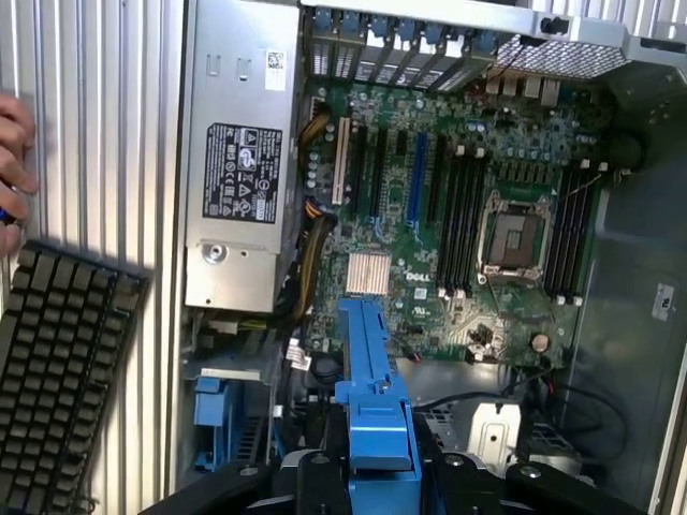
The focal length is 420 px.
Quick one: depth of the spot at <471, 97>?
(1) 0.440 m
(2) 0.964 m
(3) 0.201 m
1
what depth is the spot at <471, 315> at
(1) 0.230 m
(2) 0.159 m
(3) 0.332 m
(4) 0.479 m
4
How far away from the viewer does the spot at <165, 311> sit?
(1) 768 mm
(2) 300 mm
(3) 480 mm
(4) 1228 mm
3
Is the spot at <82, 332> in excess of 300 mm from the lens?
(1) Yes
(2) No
1
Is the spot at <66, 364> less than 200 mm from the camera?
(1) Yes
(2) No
2
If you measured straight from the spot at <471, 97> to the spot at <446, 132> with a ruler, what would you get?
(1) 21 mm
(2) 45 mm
2
